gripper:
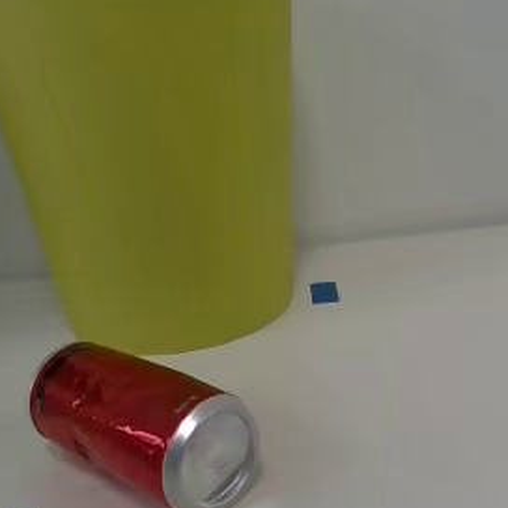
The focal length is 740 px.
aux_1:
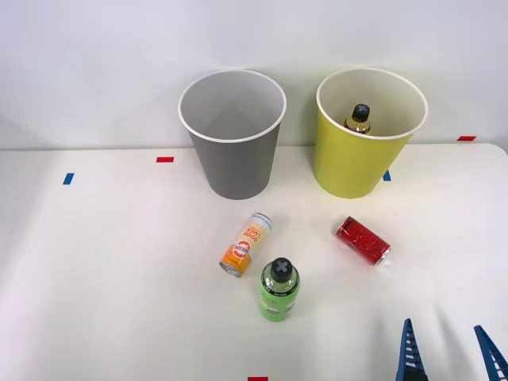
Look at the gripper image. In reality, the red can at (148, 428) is 5.3 cm wide.
